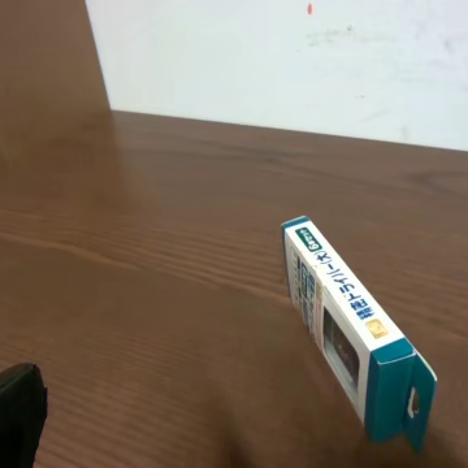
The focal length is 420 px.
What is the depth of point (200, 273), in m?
0.377
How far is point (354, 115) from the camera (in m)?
0.600
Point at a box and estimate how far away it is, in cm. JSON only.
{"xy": [384, 375], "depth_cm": 20.8}
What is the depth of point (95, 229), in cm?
43.4
